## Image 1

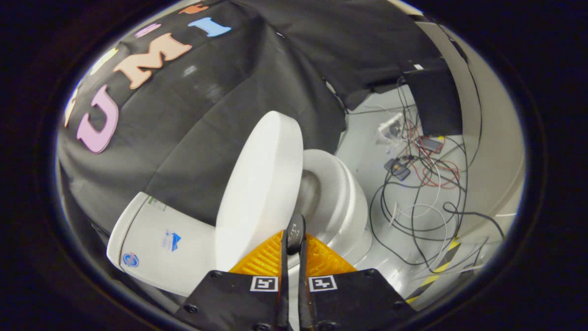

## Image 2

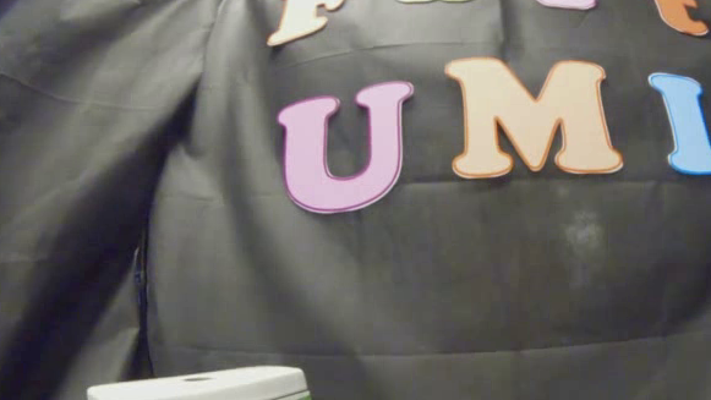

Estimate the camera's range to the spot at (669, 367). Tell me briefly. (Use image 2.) 53.4 centimetres, roughly.
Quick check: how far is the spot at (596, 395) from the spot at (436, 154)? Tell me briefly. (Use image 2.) ~62.8 centimetres
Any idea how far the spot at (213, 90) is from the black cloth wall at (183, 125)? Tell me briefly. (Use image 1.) Roughly 22.0 centimetres in a straight line.
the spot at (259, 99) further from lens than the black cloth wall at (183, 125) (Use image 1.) yes
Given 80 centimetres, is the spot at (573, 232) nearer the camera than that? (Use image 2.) yes
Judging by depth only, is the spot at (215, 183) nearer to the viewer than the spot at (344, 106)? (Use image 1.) yes
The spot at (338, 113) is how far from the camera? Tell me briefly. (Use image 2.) 87.5 centimetres from the camera.
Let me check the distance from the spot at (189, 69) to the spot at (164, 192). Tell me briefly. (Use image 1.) approx 62.9 centimetres
